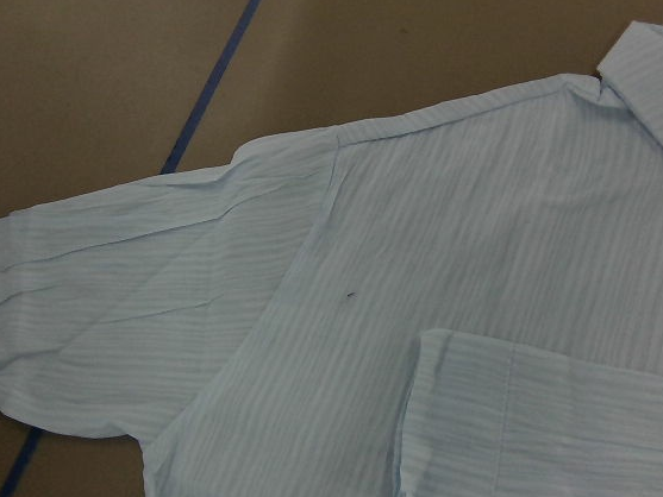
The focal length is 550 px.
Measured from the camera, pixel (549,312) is 28 cm away.
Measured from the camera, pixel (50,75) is 43 cm away.
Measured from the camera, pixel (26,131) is 41 cm away.
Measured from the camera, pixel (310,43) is 38 cm away.
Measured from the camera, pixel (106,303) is 34 cm away.
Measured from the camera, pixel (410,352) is 29 cm away.
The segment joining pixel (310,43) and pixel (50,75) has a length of 21 cm.
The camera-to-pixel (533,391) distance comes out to 27 cm.
